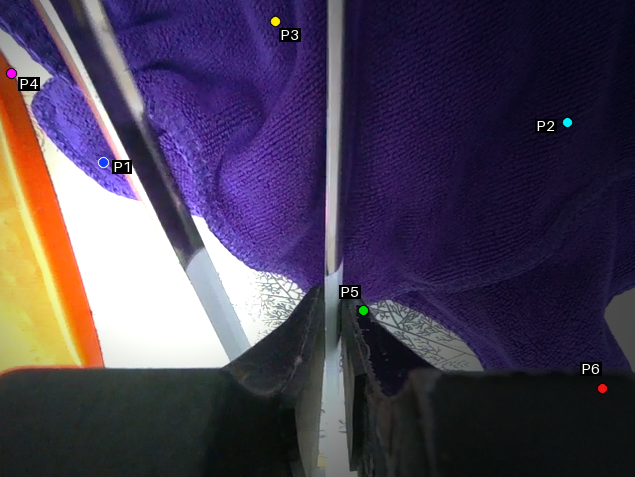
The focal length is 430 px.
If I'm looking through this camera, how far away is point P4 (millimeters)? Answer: The scene depth at point P4 is 144 millimeters.
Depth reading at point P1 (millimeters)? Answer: In camera coordinates, point P1 has a depth of 147 millimeters.
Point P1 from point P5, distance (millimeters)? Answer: The straight-line distance between point P1 and point P5 is 100 millimeters.
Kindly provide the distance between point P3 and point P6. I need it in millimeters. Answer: The distance of point P3 from point P6 is about 110 millimeters.
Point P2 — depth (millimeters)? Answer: The depth of point P2 is 103 millimeters.
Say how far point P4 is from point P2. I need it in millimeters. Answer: Point P2 lies at a distance from point P4 of about 169 millimeters.
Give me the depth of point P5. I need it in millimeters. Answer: The z-distance from the camera to point P5 is 117 millimeters.
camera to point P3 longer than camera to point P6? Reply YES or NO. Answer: YES.
